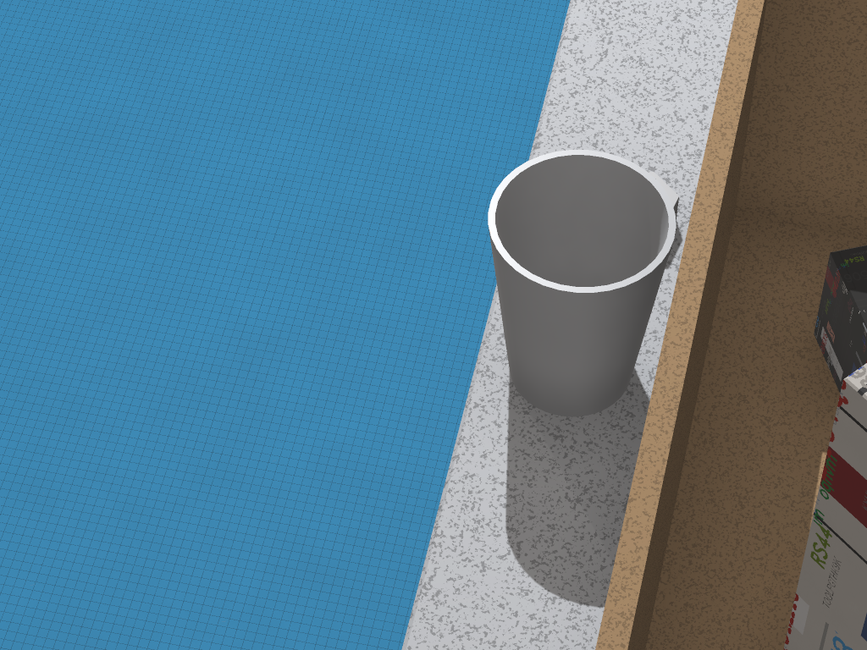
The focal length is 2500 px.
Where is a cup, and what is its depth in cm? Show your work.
Pixel: (577, 245)
Edge pixels: (526, 399), (603, 152)
Span in the image = sqrt((603 - 526)^2 + (399 - 152)^2) = 259 px
Actual span: about 11.7 cm
Distance = focal length * actual span / span in the image = 2500 * 11.7 / 259 = 112.9 cm
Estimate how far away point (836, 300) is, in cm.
108.0
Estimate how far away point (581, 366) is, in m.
1.059
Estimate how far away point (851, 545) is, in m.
0.898
